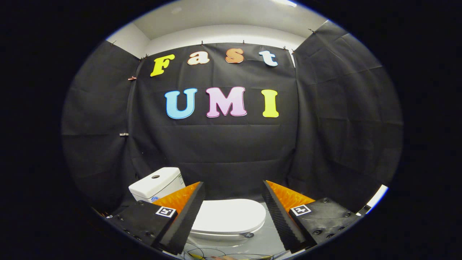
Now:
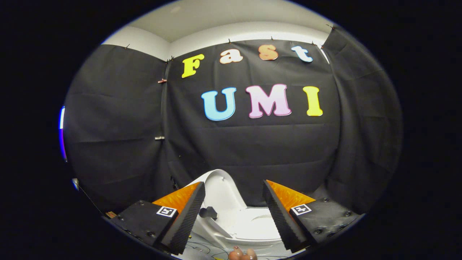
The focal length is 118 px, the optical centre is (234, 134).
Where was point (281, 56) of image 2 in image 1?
[246, 60]
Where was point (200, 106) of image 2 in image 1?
[163, 104]
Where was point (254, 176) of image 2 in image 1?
[211, 173]
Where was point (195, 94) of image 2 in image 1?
[159, 93]
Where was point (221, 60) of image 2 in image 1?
[189, 62]
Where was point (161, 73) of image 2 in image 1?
[133, 71]
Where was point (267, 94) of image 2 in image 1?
[226, 96]
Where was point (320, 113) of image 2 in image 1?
[276, 115]
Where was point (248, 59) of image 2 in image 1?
[214, 62]
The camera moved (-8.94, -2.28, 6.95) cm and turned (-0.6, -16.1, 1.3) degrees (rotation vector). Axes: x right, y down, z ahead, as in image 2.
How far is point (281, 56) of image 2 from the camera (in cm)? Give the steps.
In image 1: (246, 60)
Lens distortion: too large to triangulate
Depth by eye ≈ 95.5 cm
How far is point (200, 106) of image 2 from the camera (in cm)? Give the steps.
In image 1: (163, 104)
Lens distortion: too large to triangulate
Depth by eye ≈ 109.1 cm
